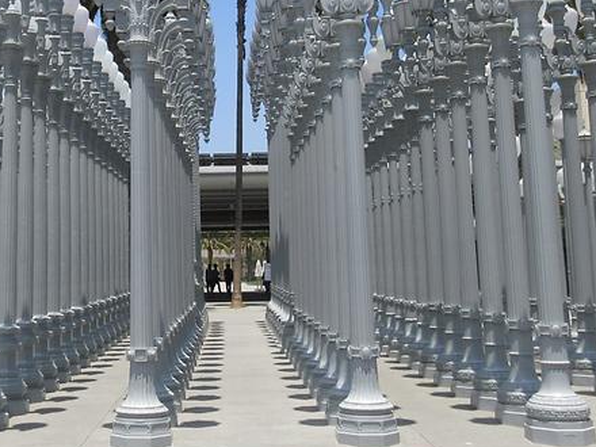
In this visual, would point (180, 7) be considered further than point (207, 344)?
No

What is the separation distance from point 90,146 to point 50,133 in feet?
11.9

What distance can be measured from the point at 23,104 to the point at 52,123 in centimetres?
196

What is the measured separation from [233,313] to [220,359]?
62.8 feet

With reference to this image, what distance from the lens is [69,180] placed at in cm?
1594

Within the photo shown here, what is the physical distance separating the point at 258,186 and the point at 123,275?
2570 centimetres

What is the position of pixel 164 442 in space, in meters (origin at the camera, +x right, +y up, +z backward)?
(-1.33, -2.17, -9.14)

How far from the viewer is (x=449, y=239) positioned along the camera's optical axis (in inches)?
577

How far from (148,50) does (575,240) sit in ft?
28.1

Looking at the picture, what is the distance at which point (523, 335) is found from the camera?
11.2 metres

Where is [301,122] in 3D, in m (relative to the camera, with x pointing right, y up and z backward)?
(0.06, 1.81, -16.24)

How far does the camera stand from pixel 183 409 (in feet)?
38.9

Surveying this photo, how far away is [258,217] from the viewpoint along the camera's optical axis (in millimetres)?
66992

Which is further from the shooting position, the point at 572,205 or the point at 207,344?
the point at 207,344

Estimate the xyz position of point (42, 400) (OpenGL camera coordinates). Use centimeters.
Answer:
(-362, -251, -1280)

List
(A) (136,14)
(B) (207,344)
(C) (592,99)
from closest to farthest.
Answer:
(A) (136,14) → (C) (592,99) → (B) (207,344)

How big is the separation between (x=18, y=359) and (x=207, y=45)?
942cm

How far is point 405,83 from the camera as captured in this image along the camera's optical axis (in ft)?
51.5

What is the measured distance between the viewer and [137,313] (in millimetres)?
9712

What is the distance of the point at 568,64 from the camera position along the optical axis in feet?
46.2

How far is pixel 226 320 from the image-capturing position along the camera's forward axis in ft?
107

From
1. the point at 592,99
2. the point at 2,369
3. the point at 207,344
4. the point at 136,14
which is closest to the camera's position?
the point at 136,14

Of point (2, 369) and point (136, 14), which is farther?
point (2, 369)
